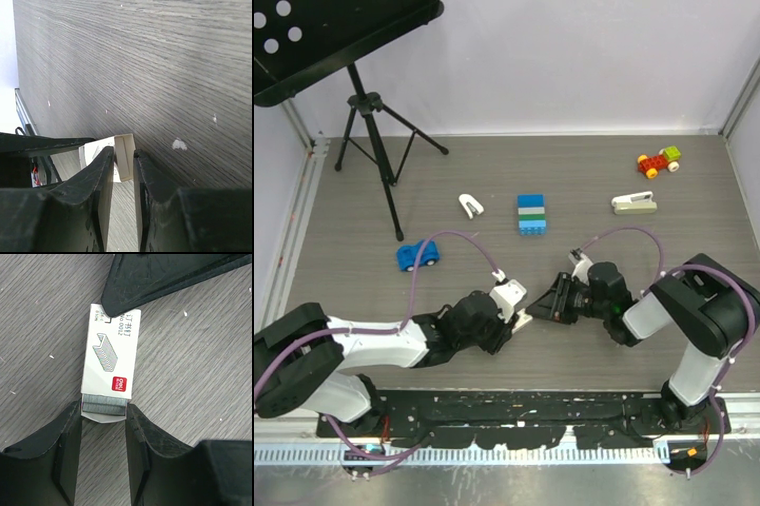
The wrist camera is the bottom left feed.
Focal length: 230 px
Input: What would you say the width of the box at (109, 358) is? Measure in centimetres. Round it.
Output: 3 cm
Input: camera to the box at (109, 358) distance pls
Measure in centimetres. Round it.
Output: 14 cm
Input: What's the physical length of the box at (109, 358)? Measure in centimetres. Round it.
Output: 6 cm
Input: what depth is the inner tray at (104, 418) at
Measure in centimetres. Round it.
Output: 14 cm
